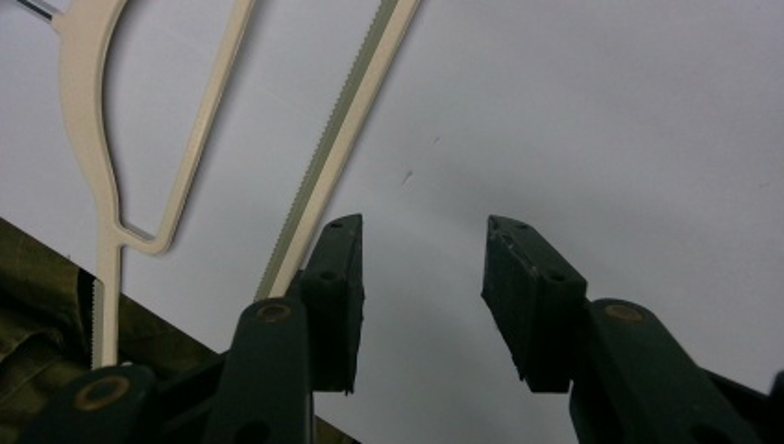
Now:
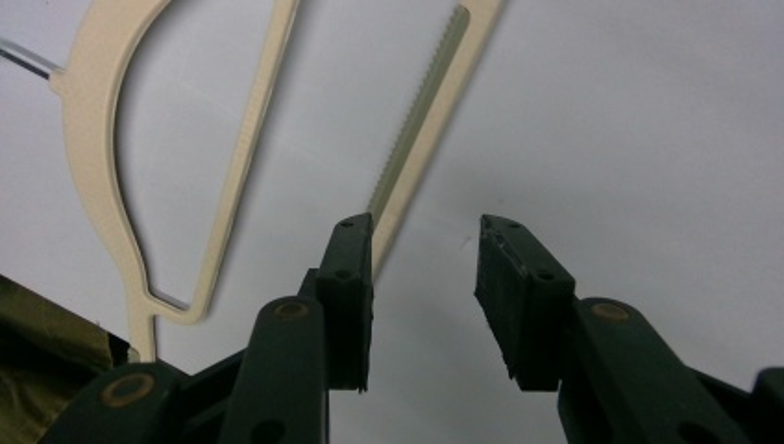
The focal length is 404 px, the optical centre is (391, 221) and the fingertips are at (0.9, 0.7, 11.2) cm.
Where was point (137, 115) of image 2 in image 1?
[126, 55]
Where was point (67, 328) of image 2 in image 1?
[39, 271]
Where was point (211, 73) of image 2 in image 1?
[193, 21]
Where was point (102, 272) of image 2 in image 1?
[78, 202]
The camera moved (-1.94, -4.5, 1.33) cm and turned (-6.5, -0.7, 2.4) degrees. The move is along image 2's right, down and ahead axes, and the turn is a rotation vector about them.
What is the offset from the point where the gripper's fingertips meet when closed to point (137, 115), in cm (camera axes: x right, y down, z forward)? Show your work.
In image 1: (126, 55)
Lens distortion: small
Without the rotation = (126, 55) rotated by (6.5, 0.7, -2.4) degrees = (111, 12)
Shift in y = 12 - 115 = -103 px
Pixels from centre = 12 - 221 = -209 px
Depth = (focal length · move down - pixels from centre · move ahead) / shift = (404 · (-4.5) - (-209) · 1.33) / (-103) = (-1818 - (-277.97)) / (-103) = -1540.03 / (-103) = 15.0 cm
Right of the camera = (x - centre x) · depth / focal length = (137 - 391) · 15.0 / 404 = -9.4 cm
Down from the camera = (y - centre y) · depth / focal length = (115 - 221) · 15.0 / 404 = -3.9 cm
From the fingertips = (right, down, depth) - fingertips = (-9.4, -3.9, 15.0) - (0.9, 0.7, 11.2) = (-10.3, -4.6, 3.8) cm
Between the fingers? no
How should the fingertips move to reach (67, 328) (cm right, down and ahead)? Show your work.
In image 1: (39, 271)
Lens distortion: small
Without the rotation = (39, 271) rotated by (6.5, 0.7, -2.4) degrees = (52, 239)
Shift in y = 239 - 328 = -89 px
Pixels from centre = 239 - 221 = 18 px
Depth = (focal length · move down - pixels from centre · move ahead) / shift = (404 · (-4.5) - 18 · 1.33) / (-89) = (-1818 - 23.94) / (-89) = -1841.94 / (-89) = 20.7 cm
Right of the camera ≈ -16.8 cm
Down from the camera ≈ 5.6 cm
From the fingertips = (right, down, depth) - fingertips = (-16.8, 5.6, 20.7) - (0.9, 0.7, 11.2) = (-17.7, 4.9, 9.5) cm
Between the fingers? no
